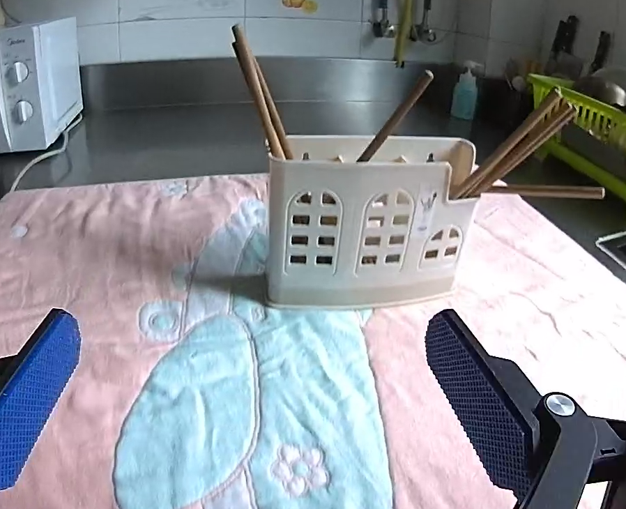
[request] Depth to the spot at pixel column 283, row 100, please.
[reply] It's 109.9cm away.
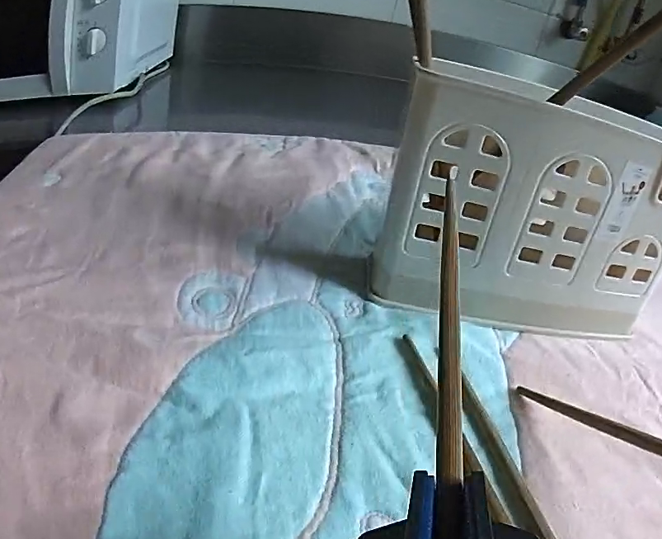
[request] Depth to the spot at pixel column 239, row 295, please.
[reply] It's 30.1cm away.
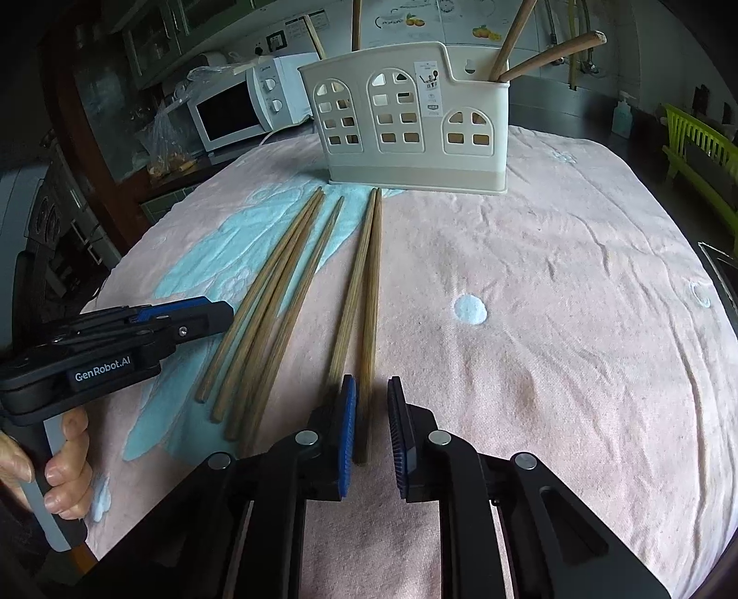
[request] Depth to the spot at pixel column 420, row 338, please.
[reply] It's 14.6cm away.
